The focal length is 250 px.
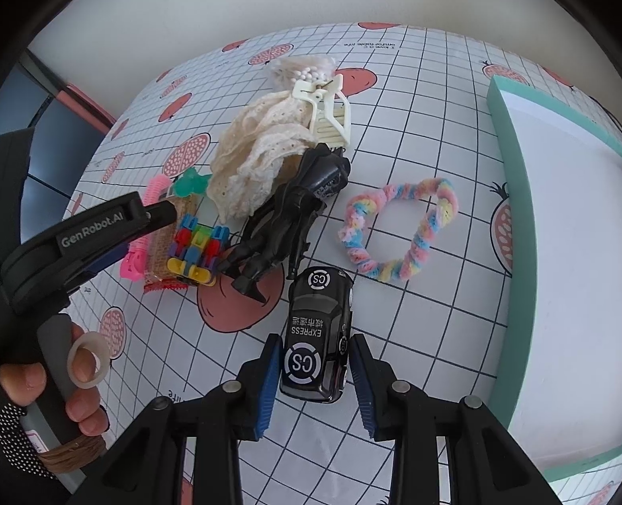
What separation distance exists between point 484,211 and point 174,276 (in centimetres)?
21.6

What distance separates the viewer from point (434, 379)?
107mm

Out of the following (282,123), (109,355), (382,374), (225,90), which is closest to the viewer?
(382,374)

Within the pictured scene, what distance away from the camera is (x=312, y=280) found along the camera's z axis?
0.125 meters

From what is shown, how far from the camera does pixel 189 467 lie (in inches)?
4.95

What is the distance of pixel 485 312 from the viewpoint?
0.109 m

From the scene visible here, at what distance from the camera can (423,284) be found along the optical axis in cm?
12.6

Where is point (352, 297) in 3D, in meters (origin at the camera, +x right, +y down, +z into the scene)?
(0.022, 0.024, 0.129)

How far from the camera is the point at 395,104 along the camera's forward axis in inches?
6.94

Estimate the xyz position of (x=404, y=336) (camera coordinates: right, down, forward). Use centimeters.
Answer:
(5.1, 4.5, 12.0)

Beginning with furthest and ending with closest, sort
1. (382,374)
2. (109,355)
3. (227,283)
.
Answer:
(109,355), (227,283), (382,374)

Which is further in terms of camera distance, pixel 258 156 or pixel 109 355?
pixel 109 355

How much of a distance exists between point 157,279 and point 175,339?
4.9 centimetres

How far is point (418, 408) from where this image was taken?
59mm

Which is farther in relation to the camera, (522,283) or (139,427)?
(522,283)

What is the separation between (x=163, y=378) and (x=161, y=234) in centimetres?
11.8

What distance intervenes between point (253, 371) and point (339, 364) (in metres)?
0.043

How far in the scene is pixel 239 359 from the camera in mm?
142

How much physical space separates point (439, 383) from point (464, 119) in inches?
7.83

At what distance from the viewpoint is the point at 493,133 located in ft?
0.465

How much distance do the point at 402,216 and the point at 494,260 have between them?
64 mm

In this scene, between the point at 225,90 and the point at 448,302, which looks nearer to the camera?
the point at 448,302

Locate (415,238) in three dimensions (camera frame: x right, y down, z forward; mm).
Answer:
(49, -7, 107)
